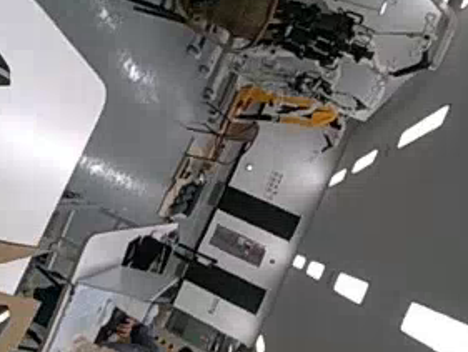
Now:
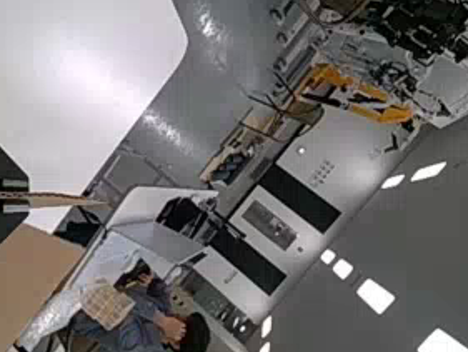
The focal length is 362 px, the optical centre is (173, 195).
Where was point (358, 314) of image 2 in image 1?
[340, 309]
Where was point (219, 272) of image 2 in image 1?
[201, 304]
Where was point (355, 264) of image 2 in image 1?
[326, 262]
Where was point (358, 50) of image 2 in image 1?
[275, 68]
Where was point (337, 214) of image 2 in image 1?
[297, 219]
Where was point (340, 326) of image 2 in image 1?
[328, 325]
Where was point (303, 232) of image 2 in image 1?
[271, 244]
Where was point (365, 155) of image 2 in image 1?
[307, 159]
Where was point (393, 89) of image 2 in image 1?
[313, 95]
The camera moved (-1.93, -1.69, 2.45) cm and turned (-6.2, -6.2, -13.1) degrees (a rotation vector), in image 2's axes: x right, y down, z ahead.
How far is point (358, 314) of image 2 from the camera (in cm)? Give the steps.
Same point in image 1: (340, 309)
Lens distortion: small
With the camera's turn undone = (340, 309) rotated by (6.2, 6.2, 13.1) degrees = (356, 312)
Parallax in x = 356 − 358 = -2 px, too small to triangulate
Estimated depth ≈ 473.7 cm
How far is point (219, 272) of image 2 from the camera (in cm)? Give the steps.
Same point in image 1: (201, 304)
Lens distortion: small
With the camera's turn undone = (201, 304) rotated by (6.2, 6.2, 13.1) degrees = (218, 271)
Parallax in x = 218 − 219 = -1 px, too small to triangulate
Estimated depth ≈ 982.6 cm
